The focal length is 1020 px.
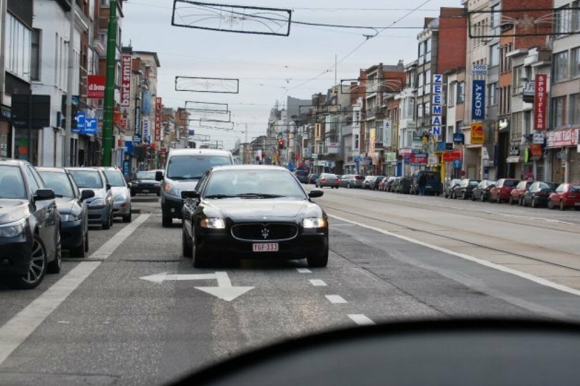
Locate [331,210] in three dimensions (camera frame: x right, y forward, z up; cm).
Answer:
(146, 3621, -62)

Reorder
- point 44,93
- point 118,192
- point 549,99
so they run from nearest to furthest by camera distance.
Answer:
point 118,192 → point 44,93 → point 549,99

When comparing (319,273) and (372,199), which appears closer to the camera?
(319,273)

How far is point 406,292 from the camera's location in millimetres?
11370

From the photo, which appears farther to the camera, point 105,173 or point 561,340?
point 105,173

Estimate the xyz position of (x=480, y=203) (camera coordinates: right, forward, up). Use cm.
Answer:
(1103, 5909, -58)

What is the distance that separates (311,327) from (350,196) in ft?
162

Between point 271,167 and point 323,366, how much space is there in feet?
47.9

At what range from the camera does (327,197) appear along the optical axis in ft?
178

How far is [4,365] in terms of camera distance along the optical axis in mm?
6923

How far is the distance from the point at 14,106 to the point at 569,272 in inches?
663

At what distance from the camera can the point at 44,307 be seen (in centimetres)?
1010

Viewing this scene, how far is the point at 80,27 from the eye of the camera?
61526 mm

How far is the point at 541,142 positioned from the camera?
6811 centimetres

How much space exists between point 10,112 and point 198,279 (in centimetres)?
2746

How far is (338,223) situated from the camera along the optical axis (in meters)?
26.8

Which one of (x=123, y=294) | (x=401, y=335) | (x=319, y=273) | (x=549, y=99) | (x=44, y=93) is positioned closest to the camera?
(x=401, y=335)

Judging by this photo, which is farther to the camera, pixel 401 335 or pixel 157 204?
pixel 157 204

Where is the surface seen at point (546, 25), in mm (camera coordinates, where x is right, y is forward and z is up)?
(19659, 78390, 12818)

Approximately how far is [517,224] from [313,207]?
16331 millimetres

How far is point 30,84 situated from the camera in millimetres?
44337

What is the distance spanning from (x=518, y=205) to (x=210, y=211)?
44405 millimetres

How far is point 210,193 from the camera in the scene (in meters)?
15.0
